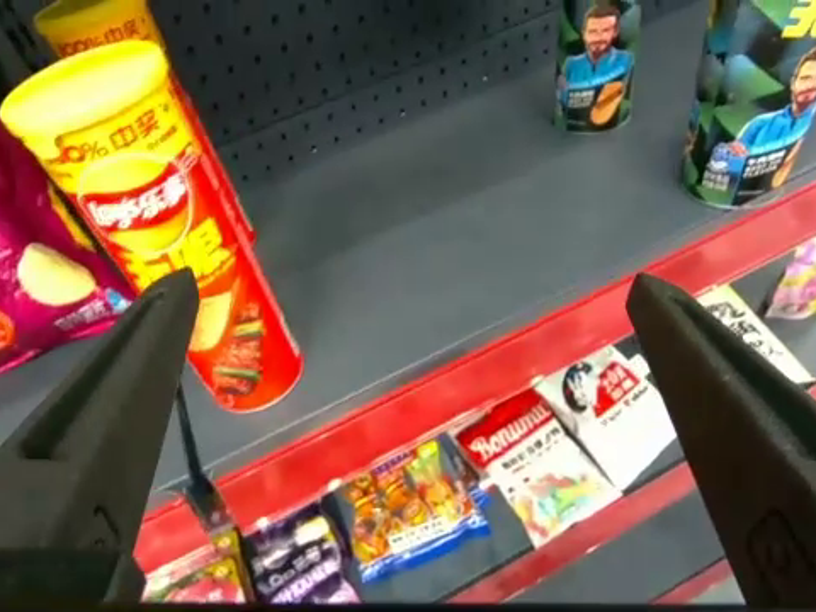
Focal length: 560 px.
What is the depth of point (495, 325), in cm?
35.3
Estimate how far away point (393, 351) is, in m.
0.357
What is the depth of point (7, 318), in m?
0.404
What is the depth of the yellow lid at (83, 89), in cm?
22.1
